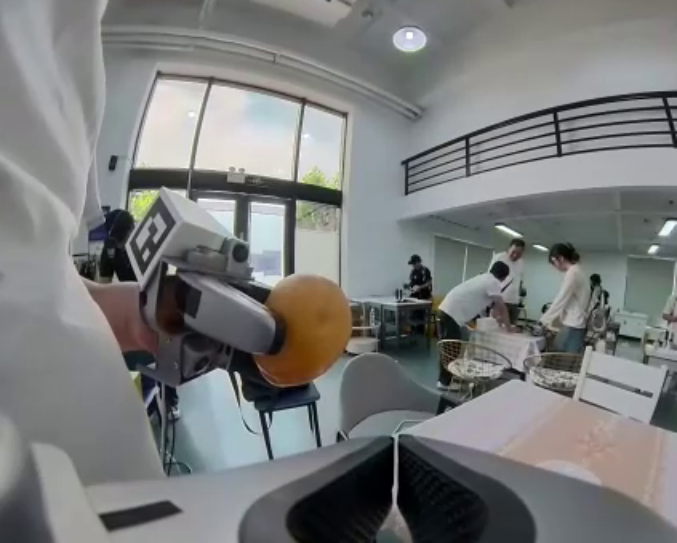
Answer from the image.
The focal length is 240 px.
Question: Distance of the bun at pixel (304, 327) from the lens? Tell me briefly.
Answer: That's 0.15m.

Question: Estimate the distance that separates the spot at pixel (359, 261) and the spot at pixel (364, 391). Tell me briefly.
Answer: Estimated: 3.85m.

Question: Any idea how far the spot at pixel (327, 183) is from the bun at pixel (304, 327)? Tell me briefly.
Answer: roughly 4.91m

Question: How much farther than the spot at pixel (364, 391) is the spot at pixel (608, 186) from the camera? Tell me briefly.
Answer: The spot at pixel (608, 186) sits 0.82m further back.

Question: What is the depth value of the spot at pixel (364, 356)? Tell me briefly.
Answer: The camera is 0.99m from the spot at pixel (364, 356).

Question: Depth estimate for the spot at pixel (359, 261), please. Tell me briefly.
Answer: Depth: 4.70m.

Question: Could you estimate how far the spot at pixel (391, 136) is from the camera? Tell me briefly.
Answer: 5.01m.

